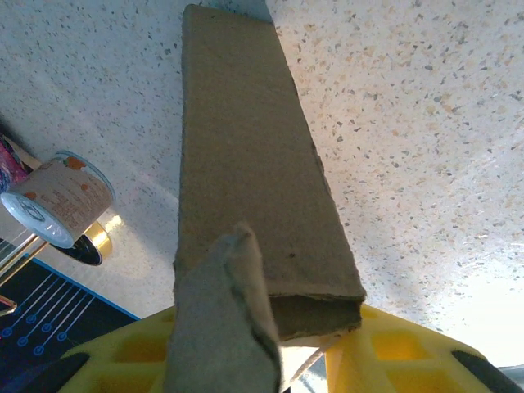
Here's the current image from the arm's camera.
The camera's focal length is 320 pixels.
Question: can u tell if the small can is left or right of gripper
Answer: Should be left.

